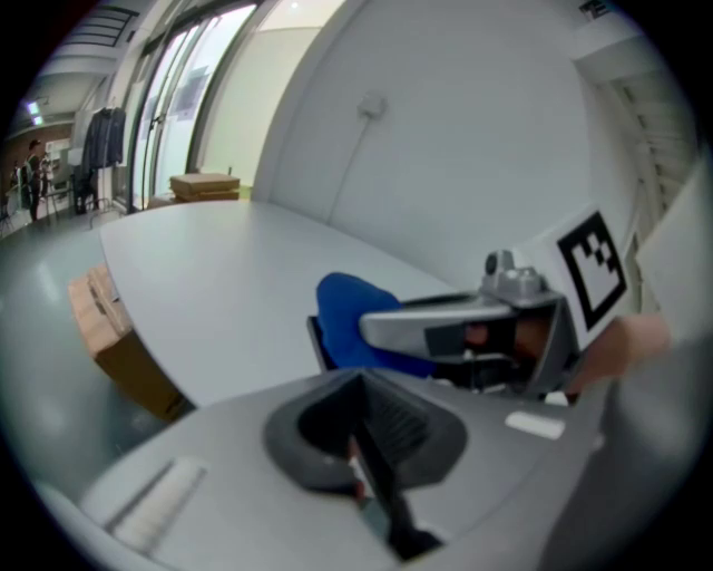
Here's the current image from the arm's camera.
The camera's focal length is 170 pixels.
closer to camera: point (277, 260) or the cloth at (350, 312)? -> The cloth at (350, 312)
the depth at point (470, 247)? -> 589 mm
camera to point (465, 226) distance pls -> 567 mm
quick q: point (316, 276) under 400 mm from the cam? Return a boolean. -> True
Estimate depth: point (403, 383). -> 77 mm
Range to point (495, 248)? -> 575 mm
